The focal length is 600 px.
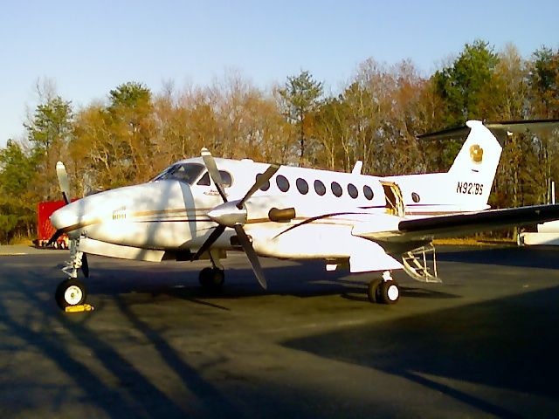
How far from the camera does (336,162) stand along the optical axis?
1999 inches

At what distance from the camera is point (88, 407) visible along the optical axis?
225 inches

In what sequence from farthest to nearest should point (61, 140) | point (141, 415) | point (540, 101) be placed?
point (61, 140) > point (540, 101) > point (141, 415)

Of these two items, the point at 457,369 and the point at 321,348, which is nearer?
the point at 457,369

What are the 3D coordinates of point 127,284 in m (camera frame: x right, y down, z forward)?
(-4.39, 2.15, 17.20)

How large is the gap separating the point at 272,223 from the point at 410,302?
374 centimetres

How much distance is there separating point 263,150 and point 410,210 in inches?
1299

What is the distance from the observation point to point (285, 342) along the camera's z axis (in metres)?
8.94

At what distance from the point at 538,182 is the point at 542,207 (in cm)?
3213

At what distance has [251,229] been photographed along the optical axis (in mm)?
12258

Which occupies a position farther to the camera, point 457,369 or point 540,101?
point 540,101

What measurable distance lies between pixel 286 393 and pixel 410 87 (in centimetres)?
4679

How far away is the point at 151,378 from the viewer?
678 cm

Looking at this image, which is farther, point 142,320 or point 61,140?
point 61,140

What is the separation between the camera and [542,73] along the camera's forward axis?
144 feet

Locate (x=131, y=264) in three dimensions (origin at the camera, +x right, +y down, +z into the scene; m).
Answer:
(-6.37, 2.35, 25.67)

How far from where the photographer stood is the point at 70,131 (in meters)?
59.2

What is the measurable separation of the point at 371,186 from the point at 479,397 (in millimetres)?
9416

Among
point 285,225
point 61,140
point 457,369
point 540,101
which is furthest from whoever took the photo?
point 61,140

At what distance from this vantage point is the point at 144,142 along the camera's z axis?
50875 mm

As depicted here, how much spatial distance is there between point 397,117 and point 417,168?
15.6ft

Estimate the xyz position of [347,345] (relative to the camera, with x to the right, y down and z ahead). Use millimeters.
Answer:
(989, 1984, 8719)

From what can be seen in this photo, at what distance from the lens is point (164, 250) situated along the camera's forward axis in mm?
12586
